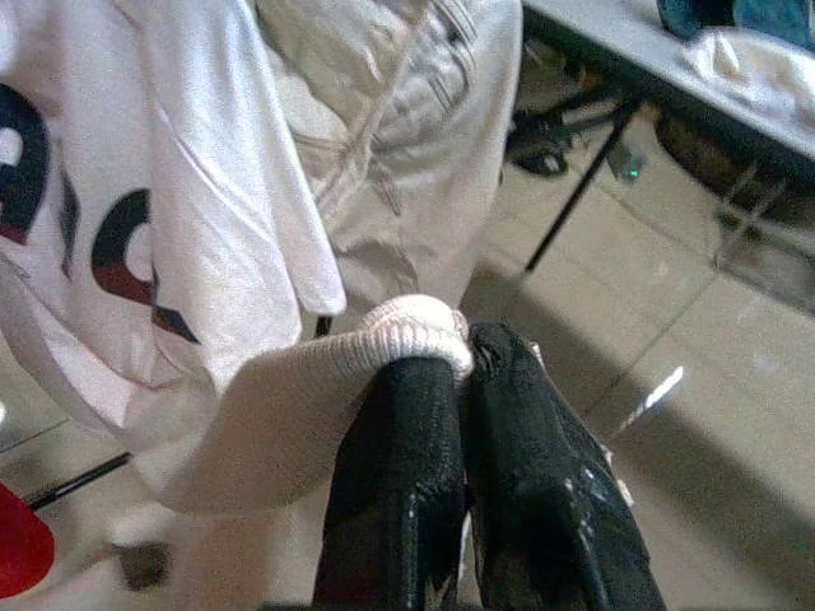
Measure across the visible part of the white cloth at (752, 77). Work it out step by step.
Actual span ≈ 6.2 cm
Edges: (744, 102), (767, 35)
Span in the image = √((767 - 744)² + (102 - 35)²) = 71 px
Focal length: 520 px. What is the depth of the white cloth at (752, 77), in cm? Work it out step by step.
Depth = focal length × actual span / span in the image = 520 × 6.2 / 71 = 45.4 cm
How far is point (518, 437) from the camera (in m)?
0.064
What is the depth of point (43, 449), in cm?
80.9
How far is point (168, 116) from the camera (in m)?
0.290
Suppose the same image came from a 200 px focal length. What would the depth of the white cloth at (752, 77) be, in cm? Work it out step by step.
Depth = focal length × actual span / span in the image = 200 × 6.2 / 71 = 17.5 cm
